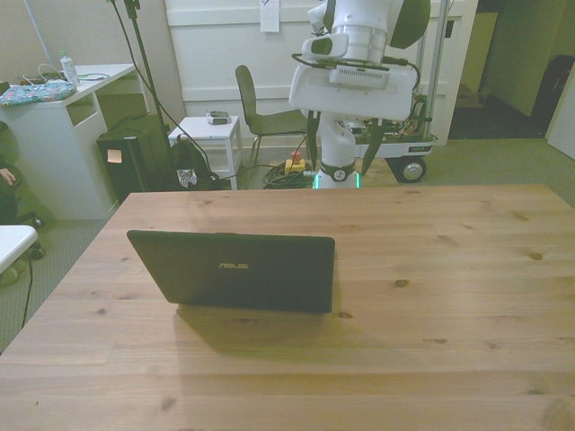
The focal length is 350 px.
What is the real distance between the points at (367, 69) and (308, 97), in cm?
10.1
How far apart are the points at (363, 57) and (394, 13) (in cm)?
13.1
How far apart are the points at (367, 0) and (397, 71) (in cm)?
11.4
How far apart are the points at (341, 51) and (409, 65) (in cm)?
11.9
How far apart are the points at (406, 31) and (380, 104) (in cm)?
14.5
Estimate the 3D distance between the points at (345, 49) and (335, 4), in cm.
9.9
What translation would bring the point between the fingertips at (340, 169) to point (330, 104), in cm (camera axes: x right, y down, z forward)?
-2.5, -9.9, -4.9
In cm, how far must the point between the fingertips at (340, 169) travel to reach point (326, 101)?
11.9
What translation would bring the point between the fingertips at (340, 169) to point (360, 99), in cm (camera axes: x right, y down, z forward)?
2.4, -10.7, -5.3
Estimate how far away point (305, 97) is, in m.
0.57
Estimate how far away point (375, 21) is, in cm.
52.1
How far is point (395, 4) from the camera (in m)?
0.58
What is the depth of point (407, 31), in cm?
60.2
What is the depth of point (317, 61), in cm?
55.2
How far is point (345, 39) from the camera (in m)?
0.53
